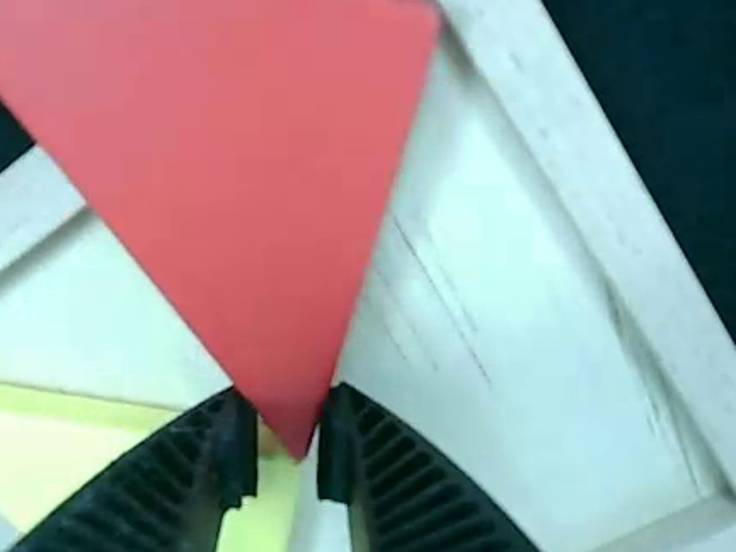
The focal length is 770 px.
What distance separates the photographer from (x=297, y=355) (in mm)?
118

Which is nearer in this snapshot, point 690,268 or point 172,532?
point 172,532

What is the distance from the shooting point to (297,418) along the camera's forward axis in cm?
12.3

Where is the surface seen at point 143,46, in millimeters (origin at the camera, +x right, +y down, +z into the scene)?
(-29, -29, 98)

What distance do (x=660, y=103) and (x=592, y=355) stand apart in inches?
1.56

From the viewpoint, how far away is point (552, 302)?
4.86 inches

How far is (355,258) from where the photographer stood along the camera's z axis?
0.112 metres

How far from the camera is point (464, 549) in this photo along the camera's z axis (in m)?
0.093

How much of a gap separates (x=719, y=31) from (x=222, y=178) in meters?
0.070

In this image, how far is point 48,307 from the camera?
0.119 m

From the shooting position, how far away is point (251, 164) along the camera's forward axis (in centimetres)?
10.6

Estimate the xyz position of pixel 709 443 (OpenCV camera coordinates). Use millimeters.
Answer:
(56, 28, 133)

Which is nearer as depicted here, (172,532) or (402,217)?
(172,532)

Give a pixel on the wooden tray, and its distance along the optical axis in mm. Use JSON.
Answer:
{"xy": [617, 253], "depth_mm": 117}

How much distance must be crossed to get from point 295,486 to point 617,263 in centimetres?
6.4

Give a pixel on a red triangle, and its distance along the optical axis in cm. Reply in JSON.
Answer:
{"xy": [198, 135], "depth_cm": 10.4}

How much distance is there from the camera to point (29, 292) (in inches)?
4.63

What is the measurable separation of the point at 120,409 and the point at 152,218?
3.9 centimetres

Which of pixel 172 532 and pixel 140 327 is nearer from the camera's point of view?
pixel 172 532
